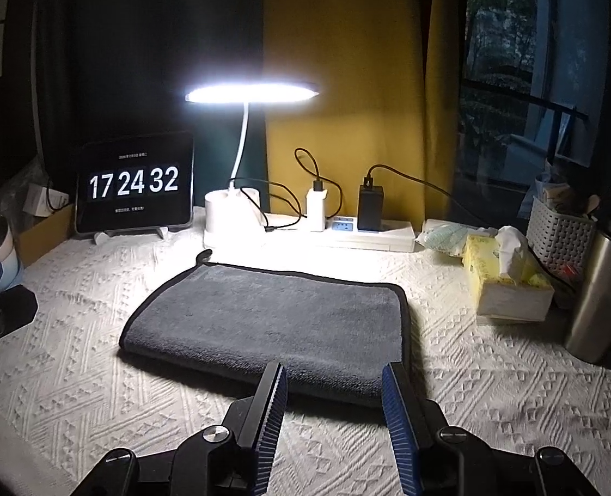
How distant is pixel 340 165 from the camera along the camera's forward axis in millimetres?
556

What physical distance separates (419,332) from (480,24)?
241.3 centimetres

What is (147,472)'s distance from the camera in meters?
0.06

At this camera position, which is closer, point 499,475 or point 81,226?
point 499,475

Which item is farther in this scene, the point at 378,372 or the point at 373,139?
the point at 373,139

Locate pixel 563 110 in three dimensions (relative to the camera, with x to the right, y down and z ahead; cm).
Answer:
(170.4, -100.1, 164.1)

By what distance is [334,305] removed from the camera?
38.8cm

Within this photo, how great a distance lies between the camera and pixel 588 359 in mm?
276

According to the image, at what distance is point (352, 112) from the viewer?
500 millimetres

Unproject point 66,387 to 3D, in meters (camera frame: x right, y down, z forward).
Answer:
(-0.259, 0.138, 0.266)

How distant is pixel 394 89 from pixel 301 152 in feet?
0.63

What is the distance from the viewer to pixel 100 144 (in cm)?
56.7

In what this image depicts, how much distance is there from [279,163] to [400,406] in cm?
54.9

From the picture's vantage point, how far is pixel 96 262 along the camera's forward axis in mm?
489

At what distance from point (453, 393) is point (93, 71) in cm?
83.8

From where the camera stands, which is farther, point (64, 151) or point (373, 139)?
point (64, 151)

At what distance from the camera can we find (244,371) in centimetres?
28.3

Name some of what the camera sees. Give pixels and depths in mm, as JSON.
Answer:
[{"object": "steel flask", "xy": [605, 298], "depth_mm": 249}, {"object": "tissue box", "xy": [507, 281], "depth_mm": 317}, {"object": "basket", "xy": [562, 237], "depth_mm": 410}]
